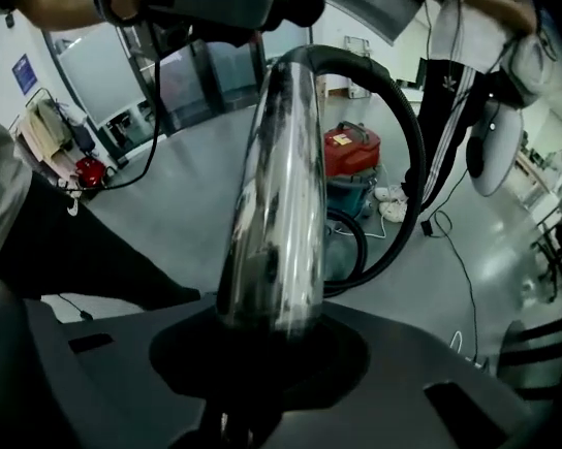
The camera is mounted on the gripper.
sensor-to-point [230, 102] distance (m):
1.9
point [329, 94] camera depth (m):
2.2
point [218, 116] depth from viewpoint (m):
2.0
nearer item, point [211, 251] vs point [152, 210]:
point [211, 251]
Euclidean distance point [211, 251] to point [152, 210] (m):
0.7
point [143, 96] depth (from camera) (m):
1.2
